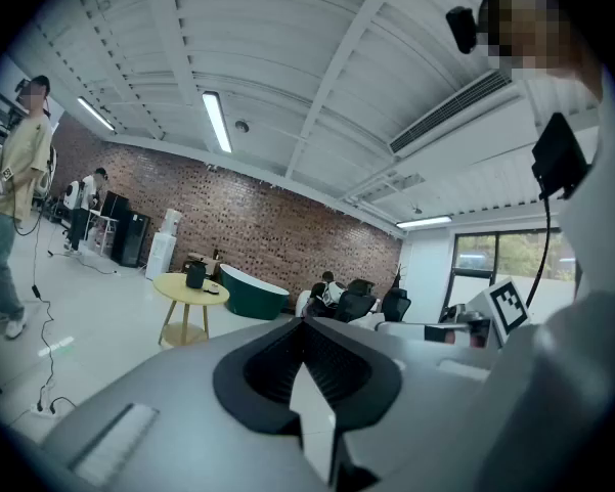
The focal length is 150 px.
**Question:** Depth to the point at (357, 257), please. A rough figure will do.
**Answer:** roughly 351 centimeters

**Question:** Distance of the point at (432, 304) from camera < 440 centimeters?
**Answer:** yes

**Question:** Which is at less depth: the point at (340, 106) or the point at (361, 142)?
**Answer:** the point at (340, 106)

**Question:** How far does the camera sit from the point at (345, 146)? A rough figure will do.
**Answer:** roughly 204 centimeters

